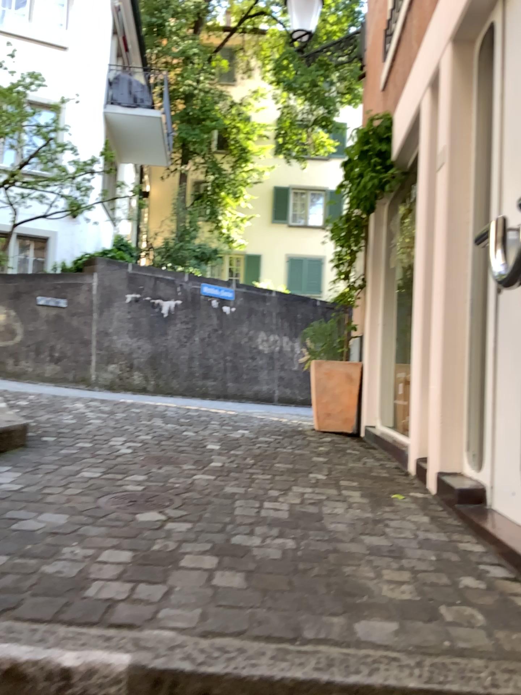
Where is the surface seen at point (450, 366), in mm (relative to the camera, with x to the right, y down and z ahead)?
(844, 94, 2562)

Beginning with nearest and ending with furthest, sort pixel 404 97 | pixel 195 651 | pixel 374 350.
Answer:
pixel 195 651 < pixel 404 97 < pixel 374 350

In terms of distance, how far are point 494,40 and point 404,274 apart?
2.76 meters

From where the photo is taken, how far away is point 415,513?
214 centimetres

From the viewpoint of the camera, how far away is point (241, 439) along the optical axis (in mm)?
3689

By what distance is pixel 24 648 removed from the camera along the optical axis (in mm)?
1063

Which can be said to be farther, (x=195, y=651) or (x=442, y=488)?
(x=442, y=488)

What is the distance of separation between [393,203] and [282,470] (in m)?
2.82

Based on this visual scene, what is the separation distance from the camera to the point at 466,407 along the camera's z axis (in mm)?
2445

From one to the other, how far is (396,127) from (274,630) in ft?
11.2

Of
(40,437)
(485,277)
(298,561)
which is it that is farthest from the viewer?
(40,437)

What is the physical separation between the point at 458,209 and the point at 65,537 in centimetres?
208

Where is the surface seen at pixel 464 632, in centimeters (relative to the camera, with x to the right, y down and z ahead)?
(42, 60, 119)

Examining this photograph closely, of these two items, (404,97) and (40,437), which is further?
(404,97)

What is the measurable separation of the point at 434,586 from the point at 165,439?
233 centimetres

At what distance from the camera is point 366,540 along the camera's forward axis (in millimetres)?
1772

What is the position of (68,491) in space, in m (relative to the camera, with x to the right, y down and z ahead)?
(-0.73, 0.55, 2.17)

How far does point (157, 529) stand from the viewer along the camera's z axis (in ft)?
5.81

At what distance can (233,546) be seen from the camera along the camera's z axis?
1.66 m

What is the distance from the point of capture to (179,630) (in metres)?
1.16

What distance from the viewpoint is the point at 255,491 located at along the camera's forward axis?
2338mm

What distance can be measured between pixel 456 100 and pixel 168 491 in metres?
2.10

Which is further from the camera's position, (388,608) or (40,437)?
(40,437)
